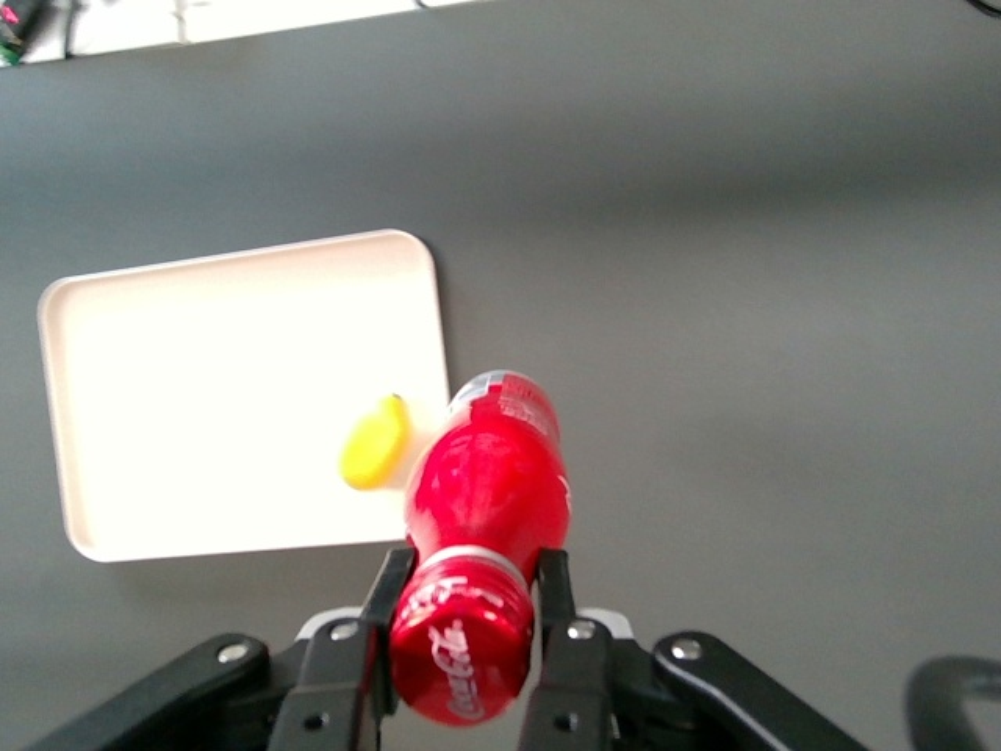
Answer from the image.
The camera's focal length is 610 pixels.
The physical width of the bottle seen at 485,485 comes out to 0.034 m.
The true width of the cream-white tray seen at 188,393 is 0.264 m.
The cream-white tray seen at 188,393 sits 0.536 m from the camera.
